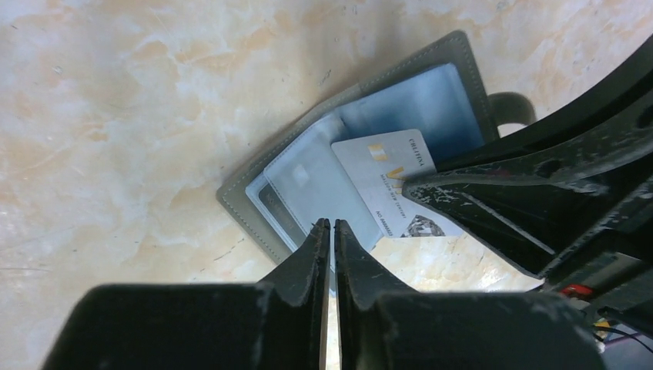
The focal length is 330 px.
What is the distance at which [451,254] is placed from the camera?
27.4 cm

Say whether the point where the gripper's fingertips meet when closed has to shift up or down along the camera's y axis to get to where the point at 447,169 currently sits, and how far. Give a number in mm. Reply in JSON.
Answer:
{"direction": "up", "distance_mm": 27}

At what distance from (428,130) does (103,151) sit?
0.518 ft

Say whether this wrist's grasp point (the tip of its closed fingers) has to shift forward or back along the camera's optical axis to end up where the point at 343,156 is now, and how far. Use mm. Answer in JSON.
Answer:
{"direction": "forward", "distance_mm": 49}

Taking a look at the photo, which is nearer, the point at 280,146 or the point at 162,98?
the point at 162,98

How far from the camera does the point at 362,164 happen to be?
0.194 m

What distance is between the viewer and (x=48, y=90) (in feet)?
0.449

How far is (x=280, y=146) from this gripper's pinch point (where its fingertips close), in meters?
0.062

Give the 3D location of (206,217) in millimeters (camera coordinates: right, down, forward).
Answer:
(-68, 18, 180)

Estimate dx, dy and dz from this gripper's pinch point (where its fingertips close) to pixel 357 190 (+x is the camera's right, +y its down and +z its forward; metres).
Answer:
(0.016, -0.016, 0.063)

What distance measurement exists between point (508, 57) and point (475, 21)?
4.2cm

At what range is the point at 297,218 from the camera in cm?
20.0

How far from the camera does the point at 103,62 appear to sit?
14.2 cm

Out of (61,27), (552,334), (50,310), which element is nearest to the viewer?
(552,334)

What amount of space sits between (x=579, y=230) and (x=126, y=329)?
153mm

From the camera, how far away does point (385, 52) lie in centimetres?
19.8

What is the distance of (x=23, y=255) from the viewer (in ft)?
0.488

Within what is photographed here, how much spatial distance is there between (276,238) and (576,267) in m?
0.148

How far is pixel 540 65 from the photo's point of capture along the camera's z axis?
10.11 inches

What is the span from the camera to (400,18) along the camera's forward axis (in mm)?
196

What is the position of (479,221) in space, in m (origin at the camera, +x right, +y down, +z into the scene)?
(0.077, 0.019, 0.173)

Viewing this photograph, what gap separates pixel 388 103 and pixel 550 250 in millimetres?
102

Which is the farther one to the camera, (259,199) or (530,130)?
(259,199)

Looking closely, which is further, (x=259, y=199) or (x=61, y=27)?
(x=259, y=199)

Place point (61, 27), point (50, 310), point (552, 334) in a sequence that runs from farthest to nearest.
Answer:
point (50, 310), point (61, 27), point (552, 334)

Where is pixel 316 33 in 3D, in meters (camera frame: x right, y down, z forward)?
(-0.009, -0.081, 0.177)

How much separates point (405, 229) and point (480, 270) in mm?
123
